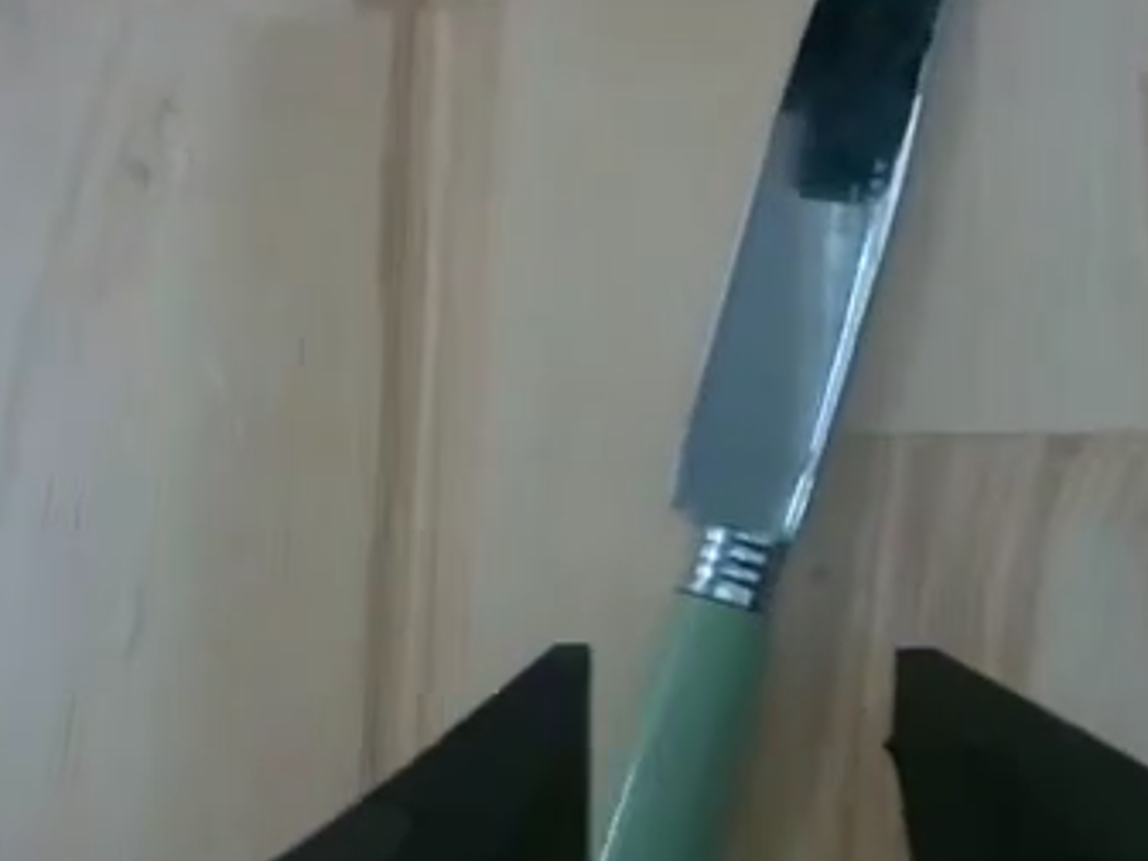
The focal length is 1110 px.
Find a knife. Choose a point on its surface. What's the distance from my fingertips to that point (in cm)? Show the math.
Where the fingertips would meet: pixel (747, 692), depth ≈ 11.0 cm
Knife: pixel (845, 128), depth ≈ 14.7 cm
Forward = object depth - fingertip depth = 14.7 - 11.0 = 3.7 cm
Right of the fingertips ≈ 1.6 cm
Down from the fingertips ≈ -6.8 cm
Distance = sqrt(forward^2 + right^2 + down^2) = sqrt(3.7^2 + 1.6^2 + (-6.8)^2) = 7.9 cm
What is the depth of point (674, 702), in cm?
13.4
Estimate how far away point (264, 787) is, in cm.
14.4
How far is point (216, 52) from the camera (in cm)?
16.5
